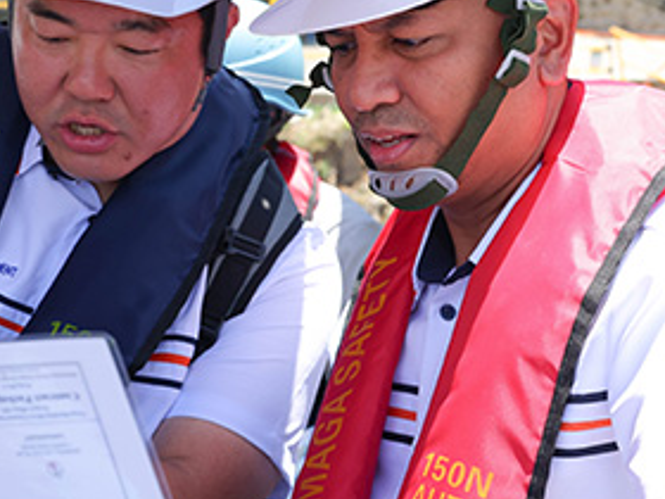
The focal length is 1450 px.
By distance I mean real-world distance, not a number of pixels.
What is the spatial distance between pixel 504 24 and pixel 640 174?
0.21 metres

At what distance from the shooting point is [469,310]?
156 centimetres

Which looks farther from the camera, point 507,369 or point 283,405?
point 283,405

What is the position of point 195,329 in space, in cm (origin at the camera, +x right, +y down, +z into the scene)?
(-17, 10, 183)

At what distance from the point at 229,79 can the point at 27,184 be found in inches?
12.9

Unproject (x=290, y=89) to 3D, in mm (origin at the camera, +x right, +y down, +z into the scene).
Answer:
(-117, -450, 4070)

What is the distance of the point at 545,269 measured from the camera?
148 cm

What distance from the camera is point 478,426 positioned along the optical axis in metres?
1.43

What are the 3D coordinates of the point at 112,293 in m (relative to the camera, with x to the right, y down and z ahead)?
(-0.27, 0.05, 1.76)

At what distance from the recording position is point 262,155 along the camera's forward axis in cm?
195

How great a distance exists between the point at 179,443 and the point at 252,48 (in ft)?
8.63

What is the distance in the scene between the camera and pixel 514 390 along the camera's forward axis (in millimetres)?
1425

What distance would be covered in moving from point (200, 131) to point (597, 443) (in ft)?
2.43

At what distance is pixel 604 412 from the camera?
4.69ft

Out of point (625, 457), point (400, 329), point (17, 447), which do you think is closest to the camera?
point (17, 447)

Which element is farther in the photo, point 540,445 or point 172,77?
point 172,77

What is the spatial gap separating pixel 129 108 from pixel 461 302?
51 centimetres

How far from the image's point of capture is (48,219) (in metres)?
1.91

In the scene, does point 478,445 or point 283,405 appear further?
point 283,405

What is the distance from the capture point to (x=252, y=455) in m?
1.76

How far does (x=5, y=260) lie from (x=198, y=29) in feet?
1.29

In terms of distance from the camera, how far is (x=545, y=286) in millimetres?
1461

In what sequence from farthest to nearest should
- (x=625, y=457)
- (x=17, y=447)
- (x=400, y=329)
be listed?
(x=400, y=329) → (x=625, y=457) → (x=17, y=447)
